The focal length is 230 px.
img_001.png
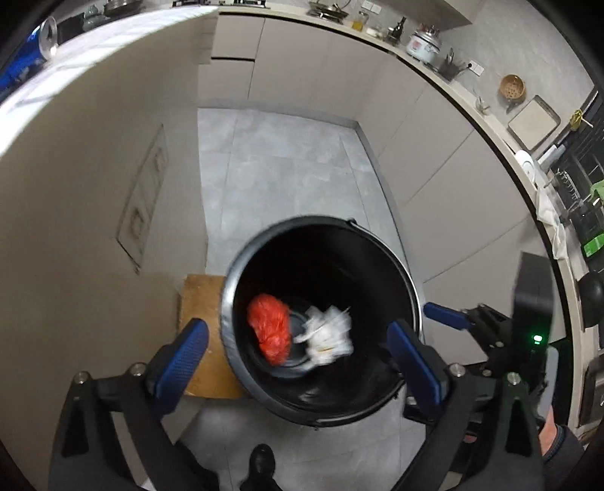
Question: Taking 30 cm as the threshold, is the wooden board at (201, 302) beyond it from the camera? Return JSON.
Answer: {"estimate": true}

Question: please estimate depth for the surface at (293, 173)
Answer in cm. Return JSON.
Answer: {"estimate_cm": 125.6}

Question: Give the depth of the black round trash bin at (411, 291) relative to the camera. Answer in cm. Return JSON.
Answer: {"estimate_cm": 27.5}

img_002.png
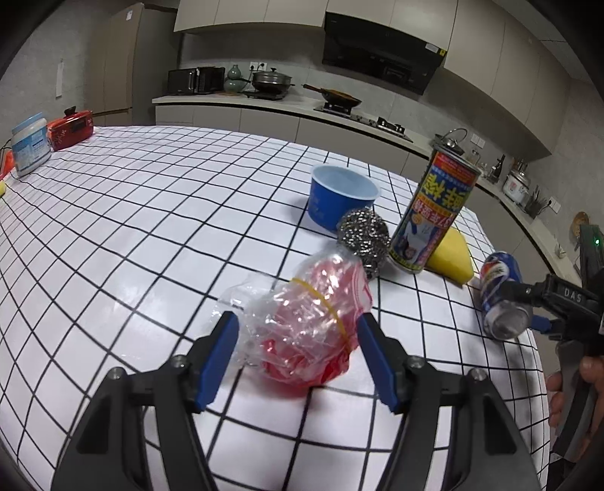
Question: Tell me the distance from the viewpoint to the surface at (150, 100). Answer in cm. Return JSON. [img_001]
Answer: {"estimate_cm": 17.5}

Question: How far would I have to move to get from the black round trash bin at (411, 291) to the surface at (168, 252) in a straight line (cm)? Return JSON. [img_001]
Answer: {"estimate_cm": 39.1}

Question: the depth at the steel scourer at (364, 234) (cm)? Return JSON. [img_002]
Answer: {"estimate_cm": 19.6}

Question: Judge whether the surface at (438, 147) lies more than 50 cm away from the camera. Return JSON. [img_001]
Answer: {"estimate": true}

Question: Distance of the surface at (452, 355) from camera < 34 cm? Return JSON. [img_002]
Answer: {"estimate": true}

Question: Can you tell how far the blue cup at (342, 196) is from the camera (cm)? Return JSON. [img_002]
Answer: {"estimate_cm": 22.7}

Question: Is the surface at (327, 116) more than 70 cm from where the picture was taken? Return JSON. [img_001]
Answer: {"estimate": true}

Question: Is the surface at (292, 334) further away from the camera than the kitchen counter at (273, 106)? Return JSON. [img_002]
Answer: {"estimate": false}

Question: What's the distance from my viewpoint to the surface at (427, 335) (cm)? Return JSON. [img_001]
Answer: {"estimate_cm": 98.7}

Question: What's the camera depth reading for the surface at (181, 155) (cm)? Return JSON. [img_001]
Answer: {"estimate_cm": 38.2}

